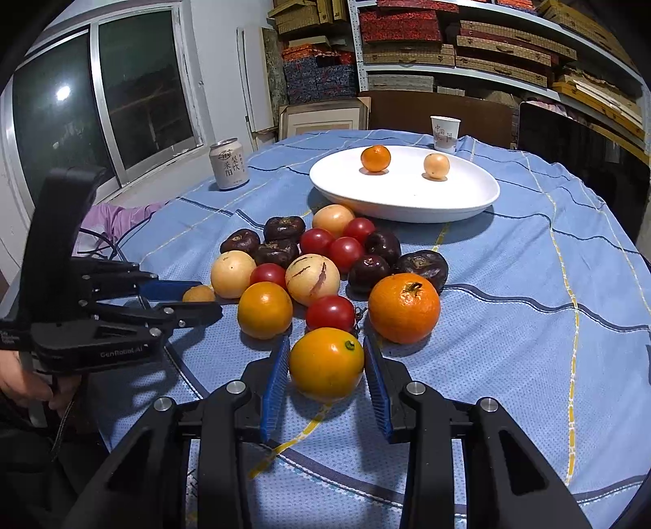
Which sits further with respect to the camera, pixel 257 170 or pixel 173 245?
pixel 257 170

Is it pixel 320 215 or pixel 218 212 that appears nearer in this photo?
pixel 320 215

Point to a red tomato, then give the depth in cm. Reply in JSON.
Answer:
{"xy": [330, 312], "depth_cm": 15.0}

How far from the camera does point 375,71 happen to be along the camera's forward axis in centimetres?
109.5

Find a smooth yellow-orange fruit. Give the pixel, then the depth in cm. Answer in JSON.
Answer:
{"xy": [326, 363], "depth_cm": 10.4}

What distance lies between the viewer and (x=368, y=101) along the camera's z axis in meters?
1.178

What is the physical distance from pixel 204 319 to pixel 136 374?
0.254 ft

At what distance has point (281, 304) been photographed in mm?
153

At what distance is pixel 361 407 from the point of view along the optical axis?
0.123m

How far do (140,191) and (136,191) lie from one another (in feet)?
0.098

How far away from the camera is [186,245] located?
28.3 centimetres

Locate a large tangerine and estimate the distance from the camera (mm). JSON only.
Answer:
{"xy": [404, 308], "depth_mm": 135}

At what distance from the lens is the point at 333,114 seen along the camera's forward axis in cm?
130.1

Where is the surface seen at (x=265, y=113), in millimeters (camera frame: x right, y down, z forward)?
(-428, -1134, 1426)

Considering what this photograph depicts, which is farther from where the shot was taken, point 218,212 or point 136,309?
point 218,212

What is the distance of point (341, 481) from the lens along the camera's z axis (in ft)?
0.293

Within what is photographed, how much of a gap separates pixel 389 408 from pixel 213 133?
5.292 feet

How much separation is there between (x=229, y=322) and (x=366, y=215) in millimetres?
168

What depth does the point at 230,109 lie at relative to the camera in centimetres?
121.3

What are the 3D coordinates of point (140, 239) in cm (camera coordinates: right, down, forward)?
(-31.0, -6.3, 32.8)
